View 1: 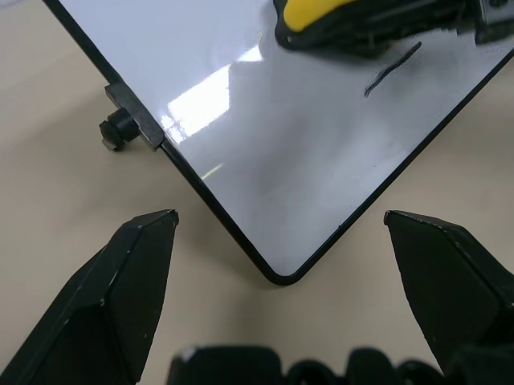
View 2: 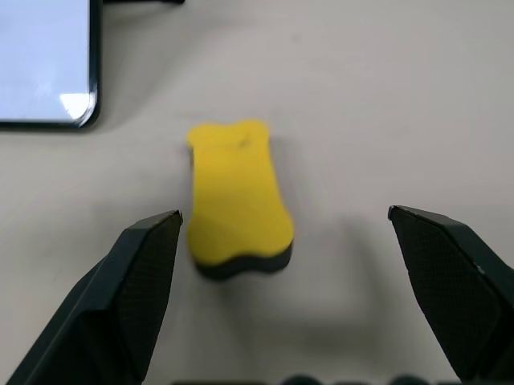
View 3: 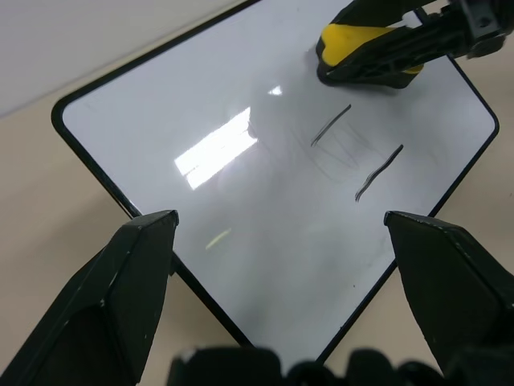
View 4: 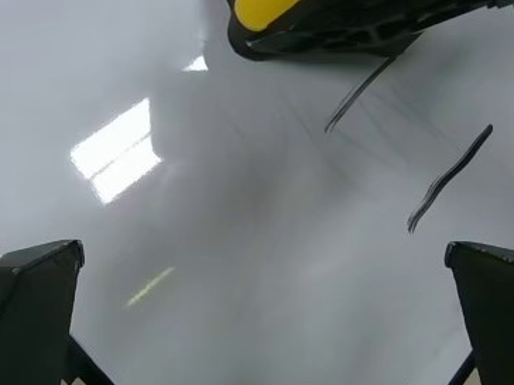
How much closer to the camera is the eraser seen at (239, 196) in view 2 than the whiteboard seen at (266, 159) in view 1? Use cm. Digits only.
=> 4.2
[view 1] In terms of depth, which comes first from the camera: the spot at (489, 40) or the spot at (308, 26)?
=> spot at (489, 40)
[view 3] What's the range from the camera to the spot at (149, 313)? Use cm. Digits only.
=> 7.7
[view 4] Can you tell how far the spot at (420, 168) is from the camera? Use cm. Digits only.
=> 20.3
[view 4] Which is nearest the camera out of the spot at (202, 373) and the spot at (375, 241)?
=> spot at (202, 373)
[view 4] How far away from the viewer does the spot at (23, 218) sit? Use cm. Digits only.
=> 14.5
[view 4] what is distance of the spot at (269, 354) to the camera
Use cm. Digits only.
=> 16.3
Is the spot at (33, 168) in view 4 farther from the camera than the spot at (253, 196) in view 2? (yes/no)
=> yes
